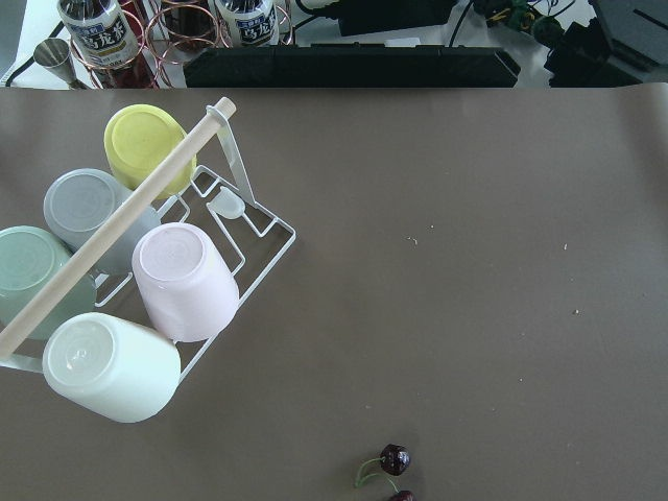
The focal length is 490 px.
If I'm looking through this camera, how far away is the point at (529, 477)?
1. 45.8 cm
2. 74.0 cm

1.

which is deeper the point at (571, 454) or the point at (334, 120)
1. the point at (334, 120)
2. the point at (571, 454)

1.

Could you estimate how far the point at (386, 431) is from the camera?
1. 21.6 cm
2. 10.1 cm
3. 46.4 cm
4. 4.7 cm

3.

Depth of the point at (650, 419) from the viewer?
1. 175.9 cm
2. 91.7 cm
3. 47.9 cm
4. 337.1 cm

3.

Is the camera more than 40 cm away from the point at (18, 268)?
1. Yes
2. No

2.

